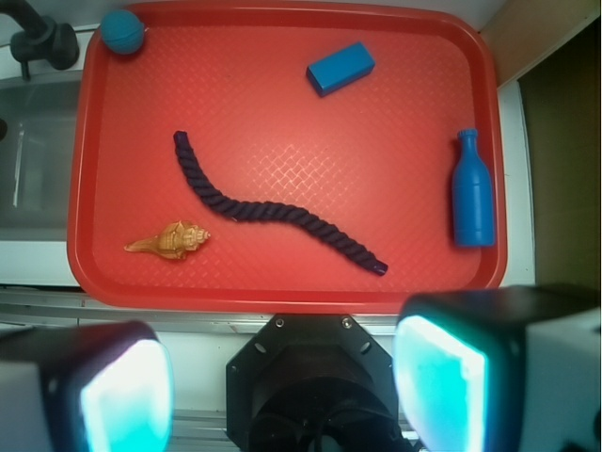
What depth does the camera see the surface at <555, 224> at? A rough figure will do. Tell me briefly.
The depth is 11 inches.
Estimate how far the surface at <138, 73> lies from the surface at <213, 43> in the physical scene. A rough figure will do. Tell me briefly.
The distance is about 3 inches.
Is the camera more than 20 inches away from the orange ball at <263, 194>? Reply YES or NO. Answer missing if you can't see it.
missing
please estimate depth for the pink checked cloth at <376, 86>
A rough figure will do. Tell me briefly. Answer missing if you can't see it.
missing
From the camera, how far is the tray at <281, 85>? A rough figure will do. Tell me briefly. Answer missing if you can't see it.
Roughly 12 inches from the viewpoint.
